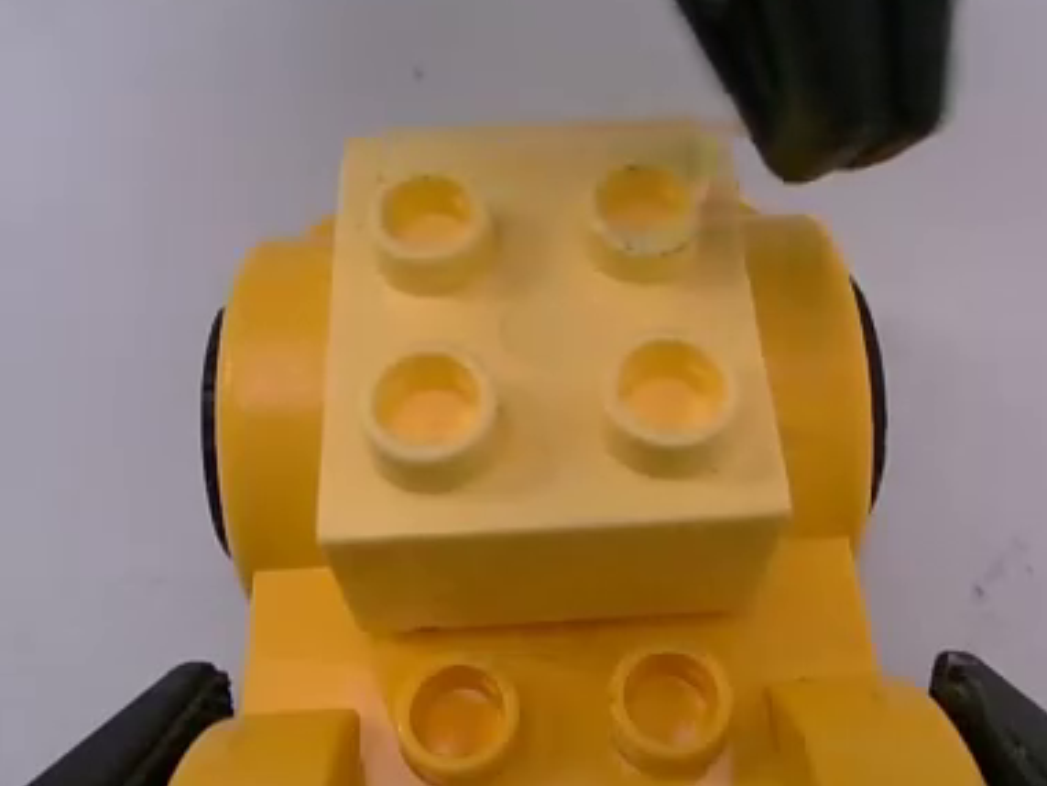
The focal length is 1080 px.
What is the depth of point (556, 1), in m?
0.171
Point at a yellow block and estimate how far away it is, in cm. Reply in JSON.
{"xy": [548, 435], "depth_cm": 7.5}
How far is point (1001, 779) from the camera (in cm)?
7.5
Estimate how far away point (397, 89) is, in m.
0.159
